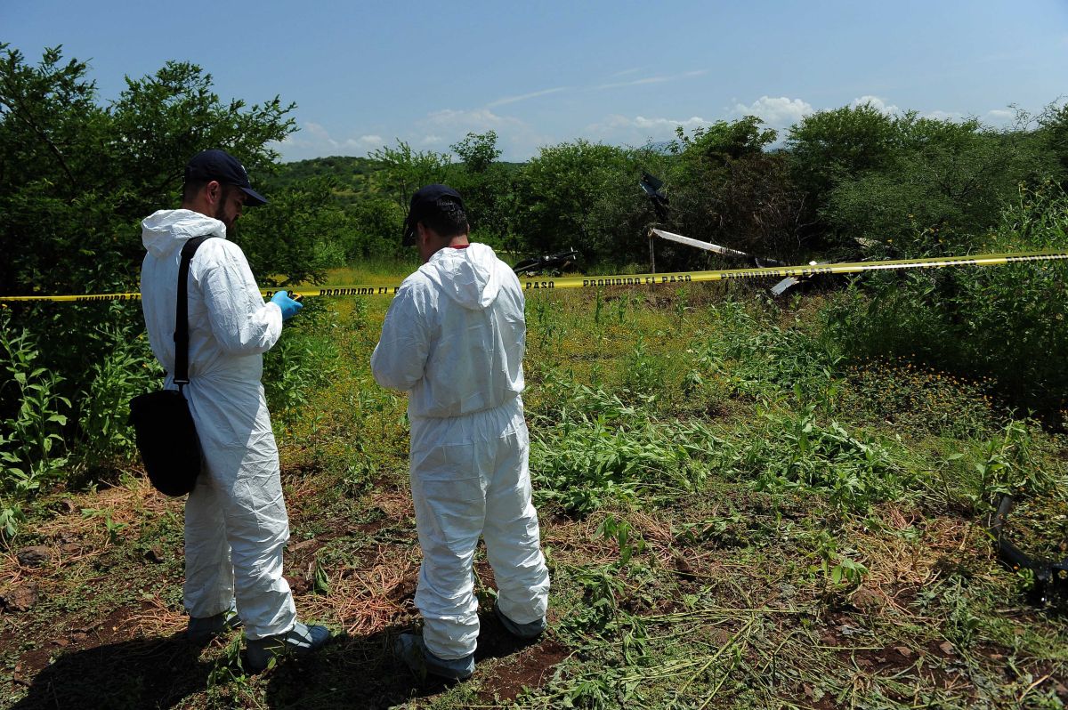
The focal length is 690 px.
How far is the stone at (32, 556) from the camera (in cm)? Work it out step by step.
Edge pixels: (17, 558), (51, 553)
Physical span ≈ 18.6 cm
Span in the image = √((51 - 17)² + (558 - 553)²) = 34 px
Depth = focal length × physical span / span in the image = 690 × 18.6 / 34 = 377.5 cm
